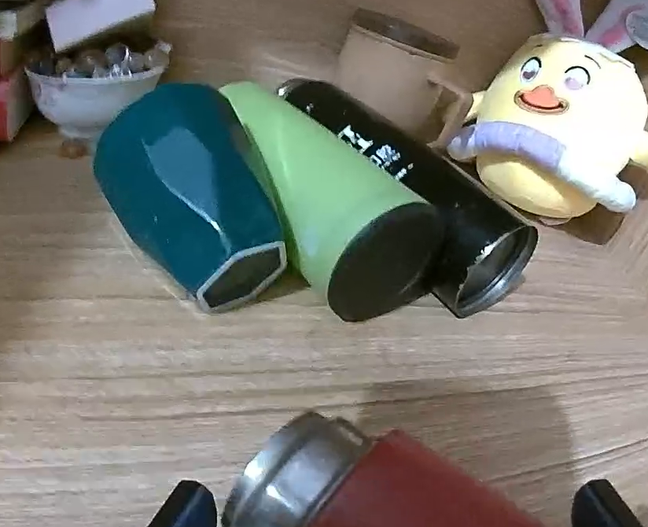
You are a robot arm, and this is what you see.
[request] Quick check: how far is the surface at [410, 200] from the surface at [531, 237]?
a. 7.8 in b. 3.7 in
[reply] b. 3.7 in
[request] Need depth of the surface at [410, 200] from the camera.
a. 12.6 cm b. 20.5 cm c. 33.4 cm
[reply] b. 20.5 cm
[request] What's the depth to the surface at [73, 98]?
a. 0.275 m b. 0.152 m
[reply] a. 0.275 m
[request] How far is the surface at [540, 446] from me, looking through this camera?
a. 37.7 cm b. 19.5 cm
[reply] b. 19.5 cm
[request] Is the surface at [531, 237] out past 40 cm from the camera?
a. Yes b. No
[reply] b. No
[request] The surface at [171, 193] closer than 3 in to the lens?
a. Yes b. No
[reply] b. No
